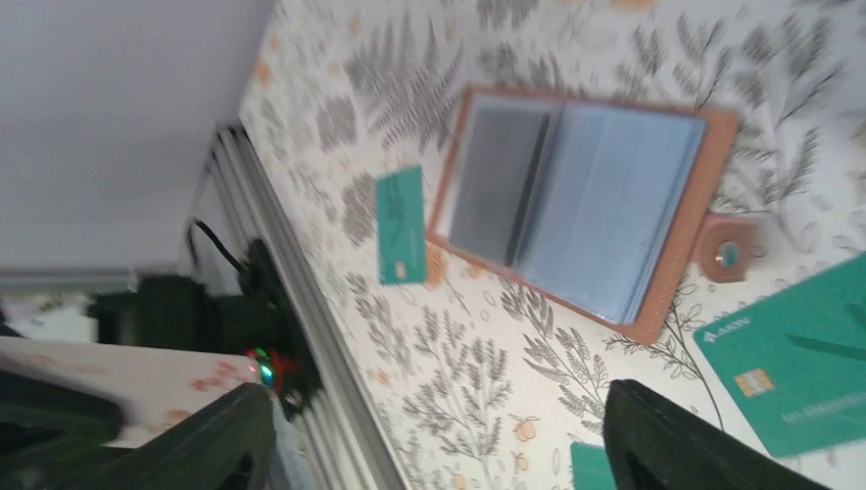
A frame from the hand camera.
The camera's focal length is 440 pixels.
- real length of the teal-green card seen at [401, 255] (m): 0.08
